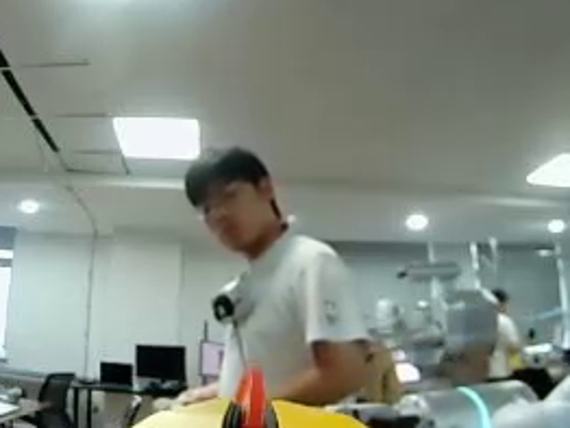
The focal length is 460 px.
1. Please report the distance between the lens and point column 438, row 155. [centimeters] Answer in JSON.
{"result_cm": 369.7}
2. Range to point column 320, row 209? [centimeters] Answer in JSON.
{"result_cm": 453.9}
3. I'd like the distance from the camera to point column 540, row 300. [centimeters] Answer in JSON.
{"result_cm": 532.3}
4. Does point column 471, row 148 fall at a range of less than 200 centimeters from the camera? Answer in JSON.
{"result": false}
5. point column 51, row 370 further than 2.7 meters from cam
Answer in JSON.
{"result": true}
